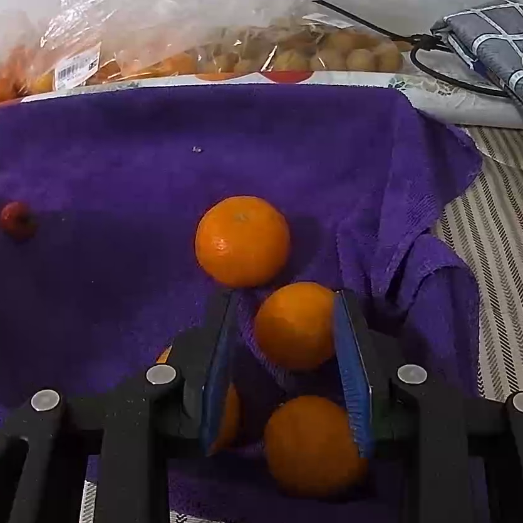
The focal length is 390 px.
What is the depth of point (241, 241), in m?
0.148
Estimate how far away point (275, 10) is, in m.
0.268
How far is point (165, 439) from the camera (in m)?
0.063
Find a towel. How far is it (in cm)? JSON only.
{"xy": [184, 166], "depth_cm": 22.2}
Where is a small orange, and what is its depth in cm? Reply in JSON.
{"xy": [295, 326], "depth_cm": 12.4}
